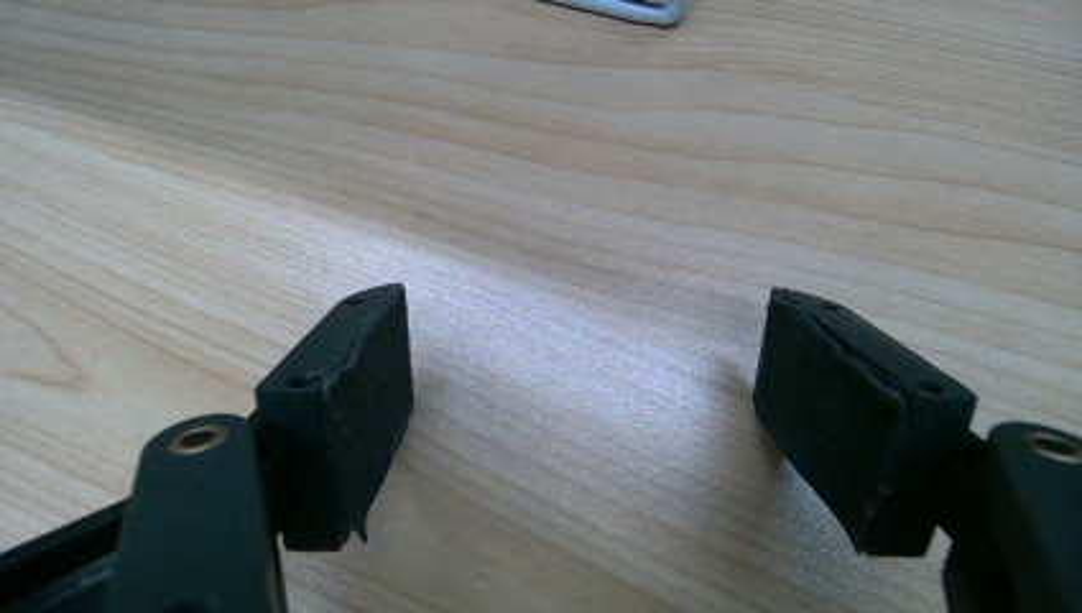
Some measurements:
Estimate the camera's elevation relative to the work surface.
103 millimeters.
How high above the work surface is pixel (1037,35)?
0 millimeters.
